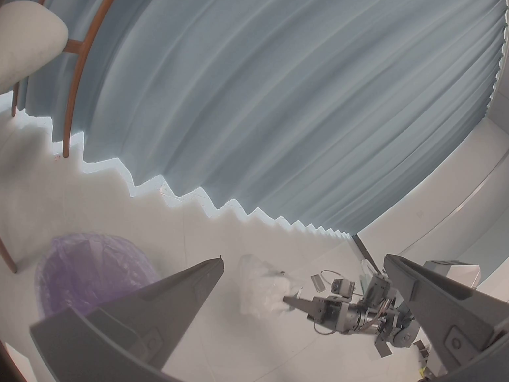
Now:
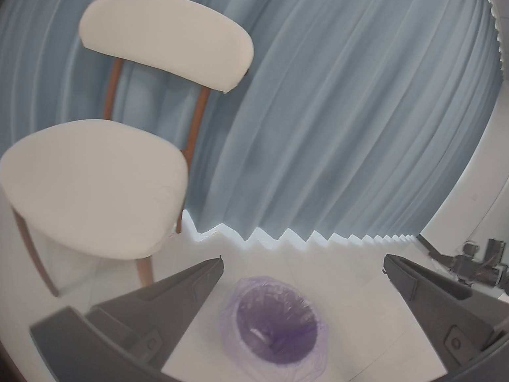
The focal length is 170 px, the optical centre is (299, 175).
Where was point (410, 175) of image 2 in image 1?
[363, 168]
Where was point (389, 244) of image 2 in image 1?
[322, 237]
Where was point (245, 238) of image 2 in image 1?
[137, 183]
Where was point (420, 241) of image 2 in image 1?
[355, 242]
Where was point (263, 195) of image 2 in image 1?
[162, 126]
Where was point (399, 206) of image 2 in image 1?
[342, 199]
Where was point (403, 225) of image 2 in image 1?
[341, 220]
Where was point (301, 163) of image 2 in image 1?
[225, 99]
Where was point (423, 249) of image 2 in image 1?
[357, 251]
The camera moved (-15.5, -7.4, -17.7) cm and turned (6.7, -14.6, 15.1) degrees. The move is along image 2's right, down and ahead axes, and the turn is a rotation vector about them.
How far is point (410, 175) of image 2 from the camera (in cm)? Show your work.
Same point in image 1: (363, 168)
Lens distortion: too large to triangulate
Depth by eye ≈ 114.9 cm
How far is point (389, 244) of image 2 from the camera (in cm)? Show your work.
Same point in image 1: (322, 237)
Lens distortion: too large to triangulate
Depth by eye ≈ 153.7 cm
